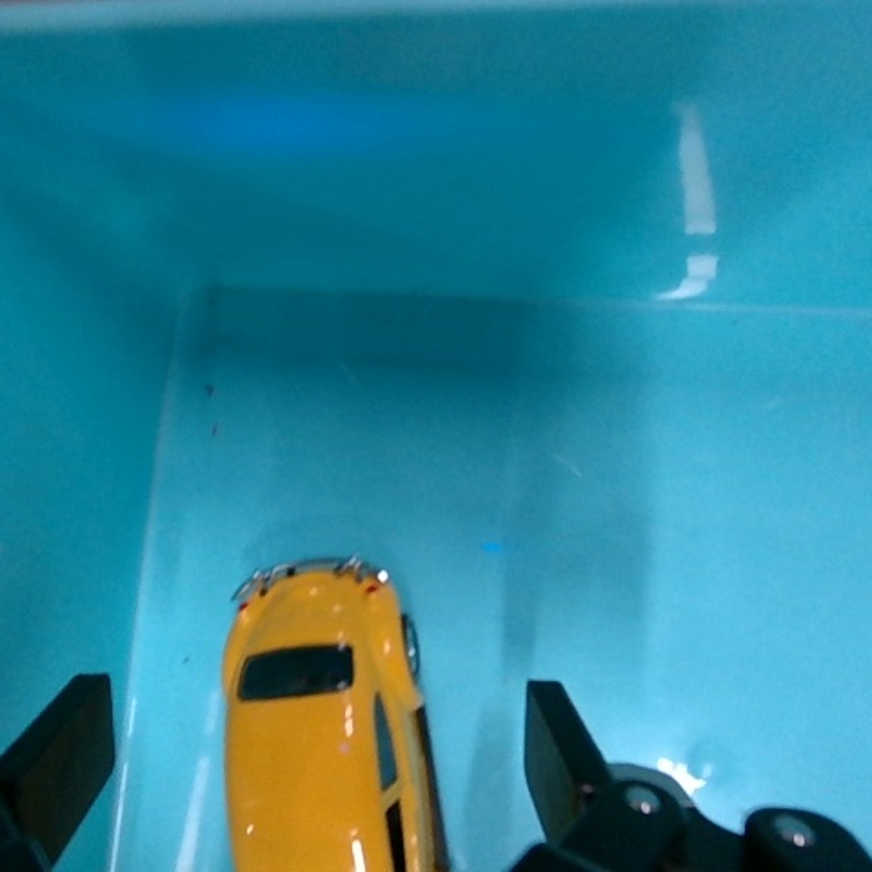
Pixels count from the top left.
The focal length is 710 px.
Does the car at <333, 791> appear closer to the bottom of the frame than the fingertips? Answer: Yes.
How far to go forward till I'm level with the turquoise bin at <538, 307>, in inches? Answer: 1.2 inches more.
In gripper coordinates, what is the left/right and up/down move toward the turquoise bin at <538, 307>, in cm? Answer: It's 5.5 centimetres right and 9.1 centimetres up in the gripper's frame.
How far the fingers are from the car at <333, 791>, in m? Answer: Approximately 0.026 metres.
